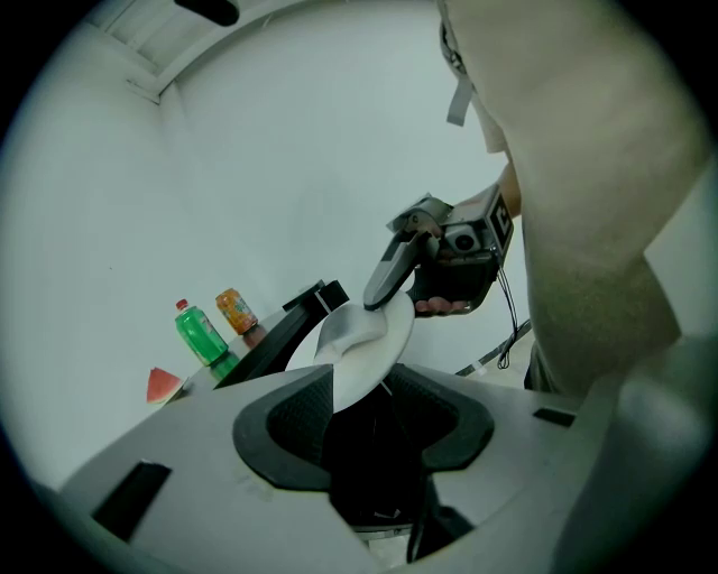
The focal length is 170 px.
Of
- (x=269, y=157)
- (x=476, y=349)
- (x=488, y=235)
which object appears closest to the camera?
(x=488, y=235)

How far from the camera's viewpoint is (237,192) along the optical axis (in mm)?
577

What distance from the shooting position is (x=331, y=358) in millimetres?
141

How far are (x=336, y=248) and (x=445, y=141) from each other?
0.701 m

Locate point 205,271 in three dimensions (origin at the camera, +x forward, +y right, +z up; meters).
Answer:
(0.620, -0.729, 0.067)

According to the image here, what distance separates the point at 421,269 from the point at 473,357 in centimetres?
102.4

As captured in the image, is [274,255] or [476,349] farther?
[476,349]

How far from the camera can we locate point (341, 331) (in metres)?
0.155

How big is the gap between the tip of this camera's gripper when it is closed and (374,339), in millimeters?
34

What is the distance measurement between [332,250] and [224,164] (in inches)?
25.86

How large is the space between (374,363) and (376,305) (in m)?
0.064

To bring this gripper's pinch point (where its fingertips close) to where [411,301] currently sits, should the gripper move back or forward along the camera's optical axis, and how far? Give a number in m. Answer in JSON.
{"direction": "forward", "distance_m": 0.044}

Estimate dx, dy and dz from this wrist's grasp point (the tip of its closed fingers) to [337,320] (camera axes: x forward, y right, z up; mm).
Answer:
(67, -35, 17)

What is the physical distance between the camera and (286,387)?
0.065 meters

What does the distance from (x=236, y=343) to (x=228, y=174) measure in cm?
74.4

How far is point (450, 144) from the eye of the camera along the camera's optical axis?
581mm

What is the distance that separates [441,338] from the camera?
0.821 m

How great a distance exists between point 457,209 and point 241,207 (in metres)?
0.799

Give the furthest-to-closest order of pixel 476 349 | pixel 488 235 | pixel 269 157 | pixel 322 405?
1. pixel 476 349
2. pixel 269 157
3. pixel 488 235
4. pixel 322 405

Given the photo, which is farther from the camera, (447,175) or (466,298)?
(447,175)

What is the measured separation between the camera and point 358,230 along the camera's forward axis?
2.169 feet

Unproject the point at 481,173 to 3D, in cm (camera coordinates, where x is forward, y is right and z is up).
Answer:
(61.7, 56.6, 54.0)

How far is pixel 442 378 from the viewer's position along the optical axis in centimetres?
7.0

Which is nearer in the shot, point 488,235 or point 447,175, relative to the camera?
point 488,235

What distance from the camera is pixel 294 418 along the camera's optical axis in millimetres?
59

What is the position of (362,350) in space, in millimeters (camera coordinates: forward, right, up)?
(141, 0, -55)

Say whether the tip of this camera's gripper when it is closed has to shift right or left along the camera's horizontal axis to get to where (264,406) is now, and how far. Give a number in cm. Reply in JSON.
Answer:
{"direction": "left", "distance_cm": 4.4}
